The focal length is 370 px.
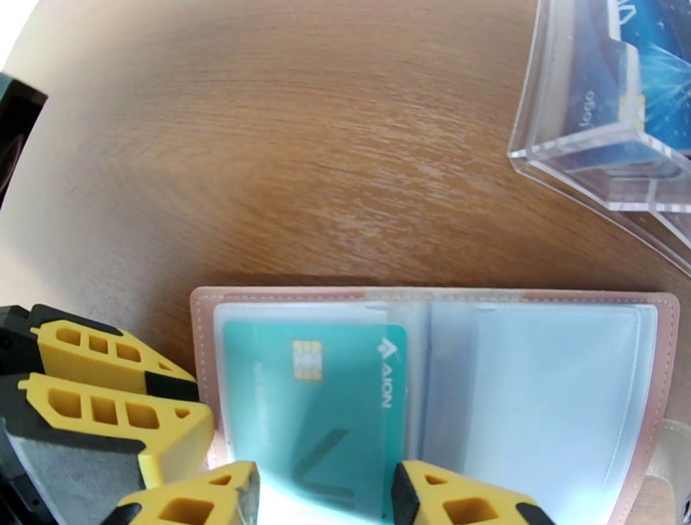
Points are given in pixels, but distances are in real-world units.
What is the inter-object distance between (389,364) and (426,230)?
0.124 ft

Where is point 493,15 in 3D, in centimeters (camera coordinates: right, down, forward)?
(5.2, -9.1, 8.5)

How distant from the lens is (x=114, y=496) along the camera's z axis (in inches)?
2.68

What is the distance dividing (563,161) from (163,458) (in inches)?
5.19

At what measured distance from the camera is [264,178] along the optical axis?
0.367 ft

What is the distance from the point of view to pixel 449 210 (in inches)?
3.79

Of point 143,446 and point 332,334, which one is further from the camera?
point 332,334

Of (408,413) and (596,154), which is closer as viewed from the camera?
(596,154)

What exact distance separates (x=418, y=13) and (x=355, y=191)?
6.9 centimetres

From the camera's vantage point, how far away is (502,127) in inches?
3.53

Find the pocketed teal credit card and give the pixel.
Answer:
(320, 414)

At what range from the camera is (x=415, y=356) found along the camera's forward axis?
96mm

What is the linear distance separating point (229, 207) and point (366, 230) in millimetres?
47

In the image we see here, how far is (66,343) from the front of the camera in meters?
0.085

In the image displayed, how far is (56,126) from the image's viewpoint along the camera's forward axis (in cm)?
15.4

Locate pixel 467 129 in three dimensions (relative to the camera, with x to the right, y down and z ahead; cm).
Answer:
(3.7, -4.5, 9.3)

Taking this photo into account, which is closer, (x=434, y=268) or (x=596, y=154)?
(x=596, y=154)

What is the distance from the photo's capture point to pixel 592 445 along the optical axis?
0.271 ft
